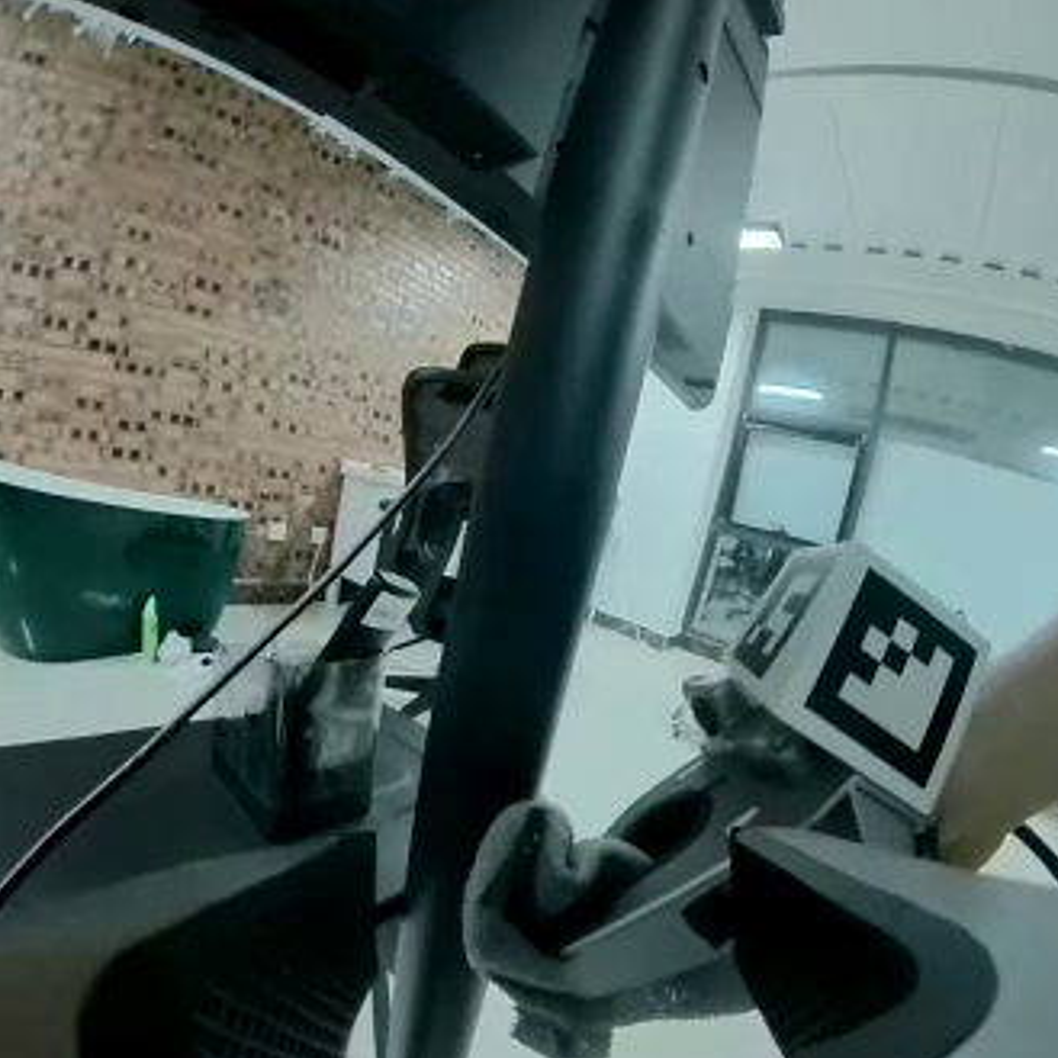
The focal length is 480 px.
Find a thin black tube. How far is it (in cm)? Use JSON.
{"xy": [593, 284], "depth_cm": 13.5}
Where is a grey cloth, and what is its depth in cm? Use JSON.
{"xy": [541, 885], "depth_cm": 14.1}
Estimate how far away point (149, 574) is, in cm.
147.8
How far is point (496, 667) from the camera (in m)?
0.151
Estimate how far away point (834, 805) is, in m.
0.116
